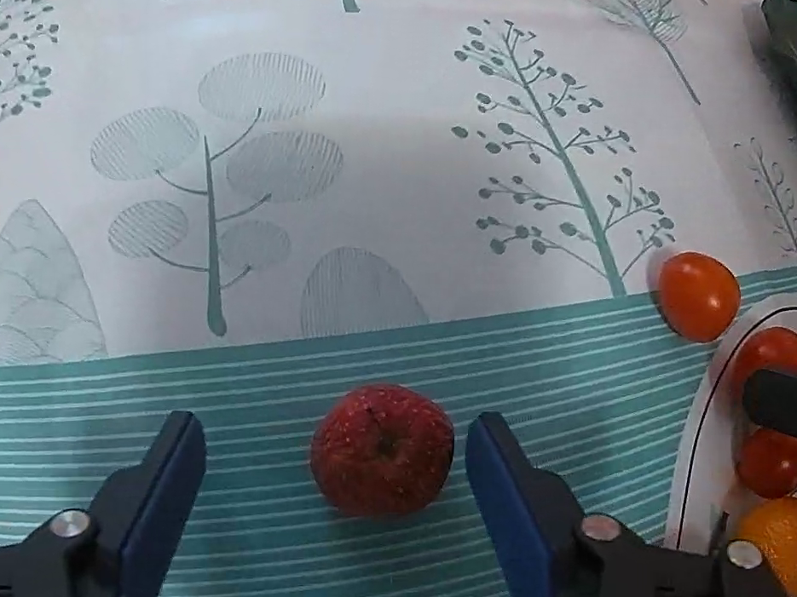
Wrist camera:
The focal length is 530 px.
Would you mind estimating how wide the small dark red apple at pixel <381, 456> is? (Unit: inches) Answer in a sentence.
I'd estimate 1.3 inches.
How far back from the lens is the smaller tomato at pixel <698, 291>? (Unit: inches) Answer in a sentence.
The smaller tomato at pixel <698, 291> sits about 5.3 inches away.
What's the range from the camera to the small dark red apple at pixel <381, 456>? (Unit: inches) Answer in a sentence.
Its depth is about 4.2 inches.
